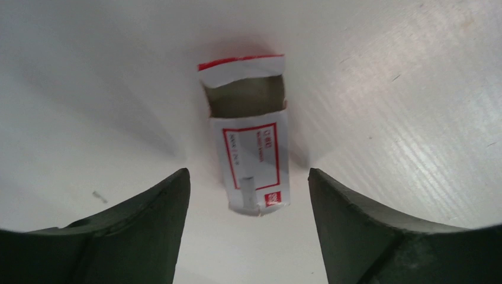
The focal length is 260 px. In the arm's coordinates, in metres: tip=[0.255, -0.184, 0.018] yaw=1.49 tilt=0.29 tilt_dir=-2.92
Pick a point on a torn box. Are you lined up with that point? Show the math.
Torn box: pixel (241, 80)
Going straight down, the gripper lands at: (249, 173)
Error right in the picture ≈ -0.003 m
Error up in the picture ≈ 0.058 m
Picture right, in the arm's axes = (cos(yaw), sin(yaw)) = (cos(1.49), sin(1.49)) = (0.081, 0.997)
Picture up, in the arm's axes = (-sin(yaw), cos(yaw)) = (-0.997, 0.081)
Move = error right × picture right + error up × picture up = -0.003 × (0.081, 0.997) + 0.058 × (-0.997, 0.081) = (-0.058, 0.002) m
Target = tip + move = (0.255, -0.184) + (-0.058, 0.002) = (0.197, -0.182) m
Distance to move = √((-0.058)² + 0.002²) = 0.058 m
Lined up (within 0.02 m)? 0.058 ≥ 0.02, so no
